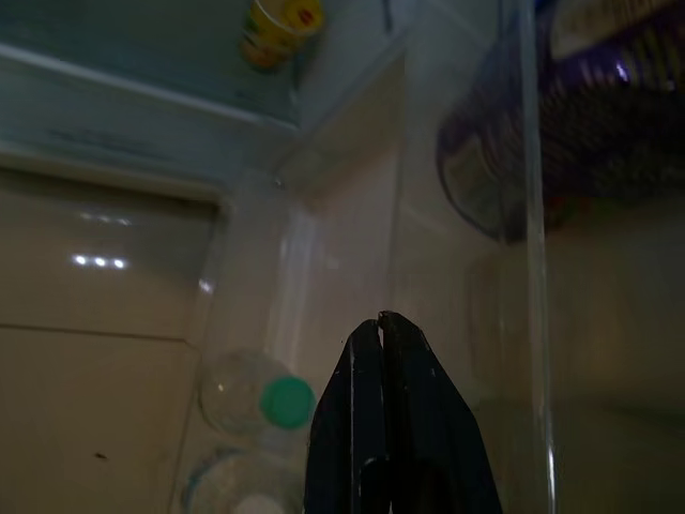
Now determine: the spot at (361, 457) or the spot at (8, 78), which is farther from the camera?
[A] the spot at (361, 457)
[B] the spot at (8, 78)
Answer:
B
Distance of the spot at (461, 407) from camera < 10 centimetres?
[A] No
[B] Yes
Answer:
B
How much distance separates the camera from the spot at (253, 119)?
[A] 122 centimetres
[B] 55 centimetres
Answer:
B
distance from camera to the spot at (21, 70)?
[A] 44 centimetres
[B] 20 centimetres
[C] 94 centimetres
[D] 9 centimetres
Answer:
A
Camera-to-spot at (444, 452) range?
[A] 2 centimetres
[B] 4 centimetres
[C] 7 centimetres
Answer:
C
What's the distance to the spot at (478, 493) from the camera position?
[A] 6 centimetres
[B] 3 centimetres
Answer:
A
